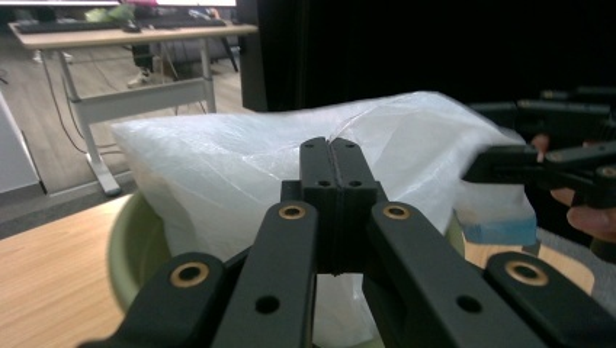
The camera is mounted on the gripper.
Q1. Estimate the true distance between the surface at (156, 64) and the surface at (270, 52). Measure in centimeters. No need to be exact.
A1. 207 cm or so.

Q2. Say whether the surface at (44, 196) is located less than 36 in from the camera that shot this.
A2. No

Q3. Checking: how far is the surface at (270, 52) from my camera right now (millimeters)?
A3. The surface at (270, 52) sits about 1734 mm away.

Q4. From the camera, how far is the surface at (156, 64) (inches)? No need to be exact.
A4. Roughly 127 in.

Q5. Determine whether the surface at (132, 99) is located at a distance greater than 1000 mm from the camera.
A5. Yes

